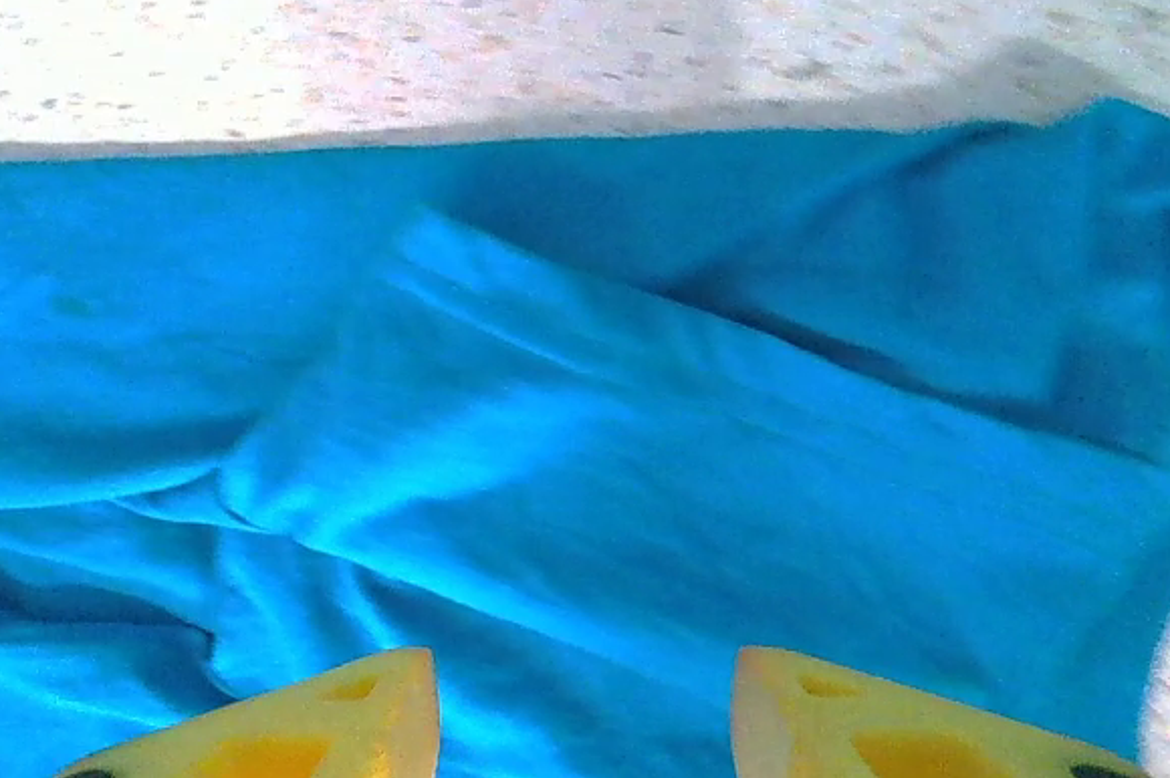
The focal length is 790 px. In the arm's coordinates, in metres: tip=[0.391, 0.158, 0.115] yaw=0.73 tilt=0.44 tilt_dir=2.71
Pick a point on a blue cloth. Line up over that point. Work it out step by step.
Blue cloth: at (583, 418)
Where the gripper would land: (653, 530)
Error right in the image: about -0.013 m
Error up in the image: about 0.025 m
Image right, in the arm's axes = (cos(yaw), sin(yaw)) = (cos(0.73), sin(0.73)) = (0.745, 0.667)
Image up, in the arm's axes = (-sin(yaw), cos(yaw)) = (-0.667, 0.745)
Move = error right * image right + error up * image up = -0.013 * (0.745, 0.667) + 0.025 * (-0.667, 0.745) = (-0.026, 0.010) m
Target = tip + move = (0.391, 0.158) + (-0.026, 0.010) = (0.365, 0.168) m
Length of the move = sqrt((-0.026)^2 + 0.010^2) = 0.028 m
Lined up already (within 0.02 m)? 0.028 >= 0.02, so no
